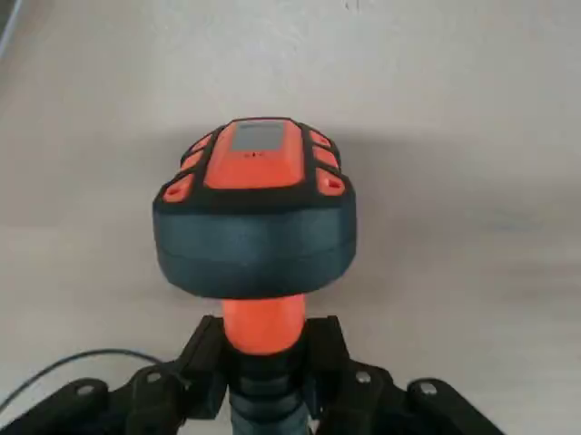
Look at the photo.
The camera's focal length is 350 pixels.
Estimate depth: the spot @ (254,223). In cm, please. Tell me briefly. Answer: The camera is 8.1 centimetres from the spot @ (254,223).
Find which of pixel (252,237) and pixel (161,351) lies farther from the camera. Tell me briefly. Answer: Pixel (161,351) lies farther out.
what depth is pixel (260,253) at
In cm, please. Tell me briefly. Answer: Close to 8.2 centimetres.
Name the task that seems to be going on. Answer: Gripping a handheld device
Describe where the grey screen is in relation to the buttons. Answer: The grey screen is between the buttons on the left and right.
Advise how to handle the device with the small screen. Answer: Grip it firmly without pressing buttons
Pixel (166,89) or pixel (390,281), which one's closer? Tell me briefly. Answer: Should be pixel (166,89).
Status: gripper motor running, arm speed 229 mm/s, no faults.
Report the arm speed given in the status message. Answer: The arm speed is 229 mm/s.
